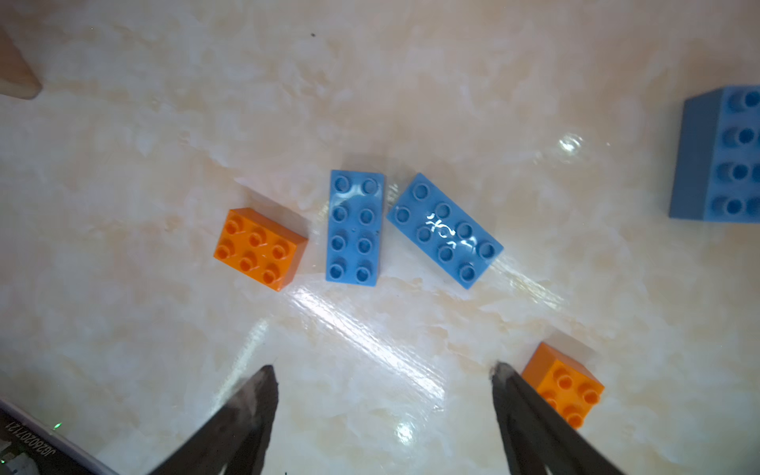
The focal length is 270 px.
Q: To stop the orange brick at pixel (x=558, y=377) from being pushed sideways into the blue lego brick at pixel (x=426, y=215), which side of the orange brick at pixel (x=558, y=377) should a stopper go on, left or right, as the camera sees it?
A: left
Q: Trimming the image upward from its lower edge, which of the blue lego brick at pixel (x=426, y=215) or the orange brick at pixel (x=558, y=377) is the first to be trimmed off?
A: the orange brick
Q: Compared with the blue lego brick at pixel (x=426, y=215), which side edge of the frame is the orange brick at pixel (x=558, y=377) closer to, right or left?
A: right
